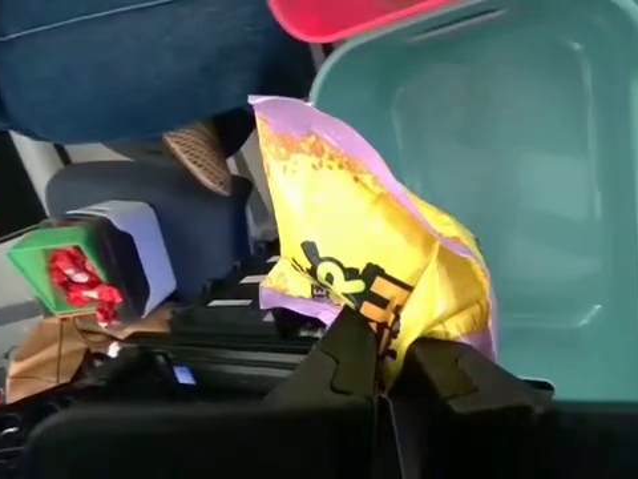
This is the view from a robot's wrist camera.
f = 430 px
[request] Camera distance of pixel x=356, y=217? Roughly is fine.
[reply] Close to 9 centimetres.
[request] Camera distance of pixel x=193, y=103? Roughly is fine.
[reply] Close to 36 centimetres.
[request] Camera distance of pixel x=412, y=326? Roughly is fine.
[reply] Close to 8 centimetres.
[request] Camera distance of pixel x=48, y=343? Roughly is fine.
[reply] Close to 83 centimetres.
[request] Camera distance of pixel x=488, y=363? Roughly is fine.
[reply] Close to 7 centimetres.
